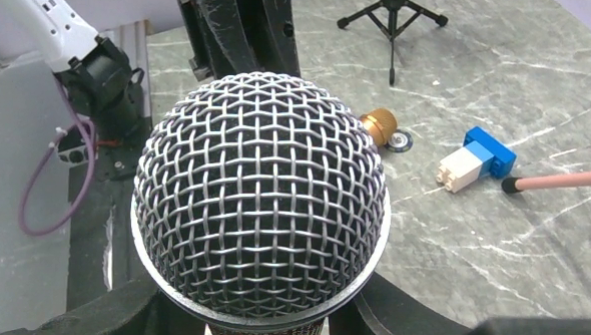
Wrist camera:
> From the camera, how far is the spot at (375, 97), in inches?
26.0 in
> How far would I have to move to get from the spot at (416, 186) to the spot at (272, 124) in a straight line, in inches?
19.7 in
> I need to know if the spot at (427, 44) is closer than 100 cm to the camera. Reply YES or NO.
YES
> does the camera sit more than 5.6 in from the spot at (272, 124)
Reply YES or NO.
NO
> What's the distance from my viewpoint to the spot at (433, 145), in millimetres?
592 mm
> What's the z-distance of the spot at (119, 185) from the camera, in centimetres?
60.3 cm
